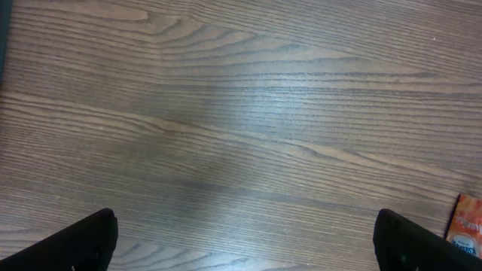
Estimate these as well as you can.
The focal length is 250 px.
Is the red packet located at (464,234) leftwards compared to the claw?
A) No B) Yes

A

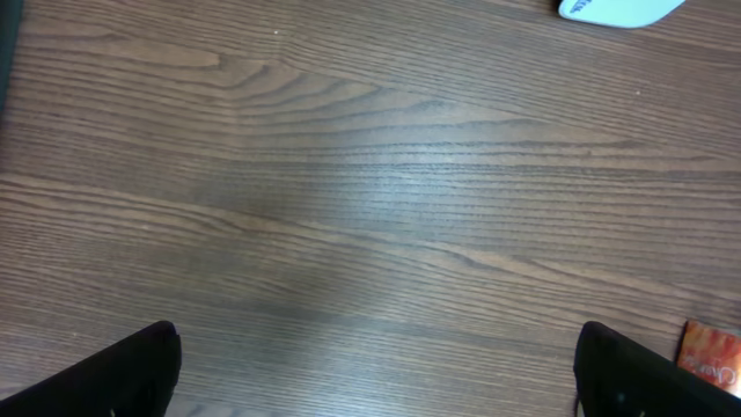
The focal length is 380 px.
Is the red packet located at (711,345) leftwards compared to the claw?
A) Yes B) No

B

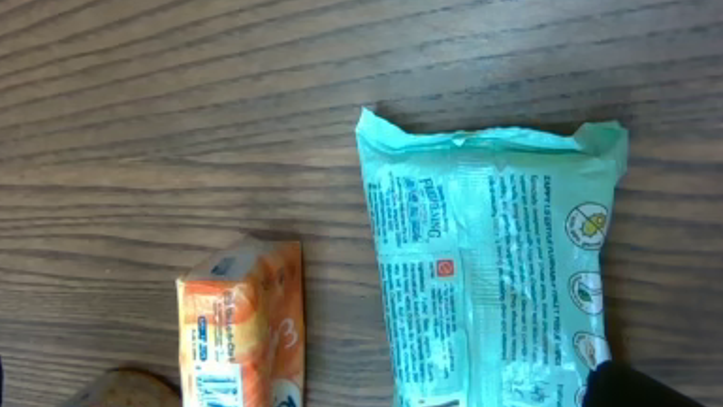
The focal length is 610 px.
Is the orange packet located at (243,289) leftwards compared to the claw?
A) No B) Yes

B

